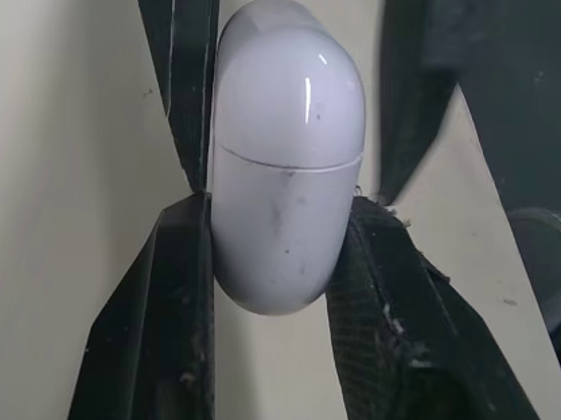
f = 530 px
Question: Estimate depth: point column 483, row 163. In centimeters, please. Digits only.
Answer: 20.6

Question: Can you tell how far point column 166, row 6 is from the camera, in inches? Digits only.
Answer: 3.4

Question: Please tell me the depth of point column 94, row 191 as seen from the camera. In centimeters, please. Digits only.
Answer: 15.6

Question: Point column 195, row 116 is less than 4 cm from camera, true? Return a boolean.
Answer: False

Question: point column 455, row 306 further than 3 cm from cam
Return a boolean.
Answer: True

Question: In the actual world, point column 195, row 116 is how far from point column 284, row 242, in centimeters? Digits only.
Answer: 3.1

